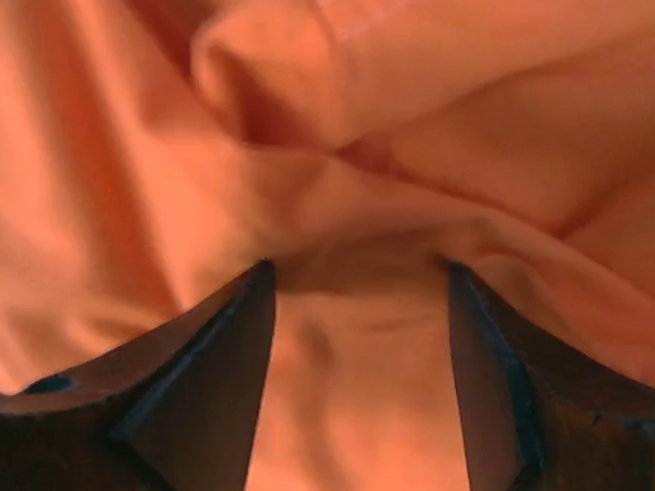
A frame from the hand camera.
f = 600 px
(1) For this image, determine the depth of the surface at (x=570, y=213).
Solution: About 130mm from the camera.
(2) Compute the depth of the surface at (x=31, y=129) in camera coordinates.
Solution: Depth: 142mm.
(3) camera to the surface at (x=436, y=78) distance pls
Solution: I'd say 122mm.
(4) The surface at (x=389, y=19) is how far from the camera?
Solution: 117mm from the camera.
